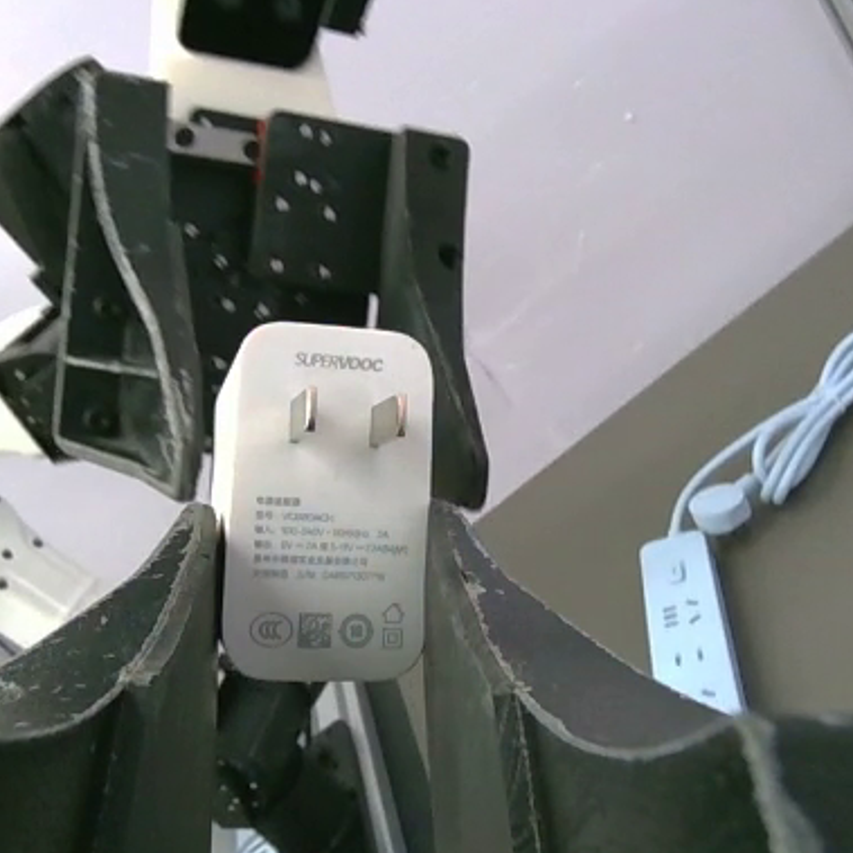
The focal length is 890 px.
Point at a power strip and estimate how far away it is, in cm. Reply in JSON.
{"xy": [694, 656], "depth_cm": 49.9}
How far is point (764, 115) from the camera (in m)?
0.83
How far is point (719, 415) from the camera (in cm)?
71.2
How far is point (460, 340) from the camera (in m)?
0.23
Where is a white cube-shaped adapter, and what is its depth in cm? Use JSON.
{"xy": [322, 406], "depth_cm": 13.6}
